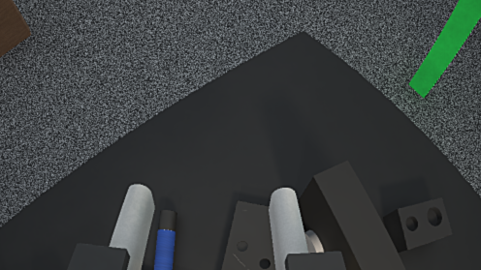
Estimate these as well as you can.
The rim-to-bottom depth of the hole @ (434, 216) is 0.9 cm.
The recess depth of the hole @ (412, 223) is 0.7 cm.
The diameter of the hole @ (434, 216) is 2.2 cm.
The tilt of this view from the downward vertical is 30 degrees.
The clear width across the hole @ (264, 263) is 1.1 cm.
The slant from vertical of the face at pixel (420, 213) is 89 degrees.
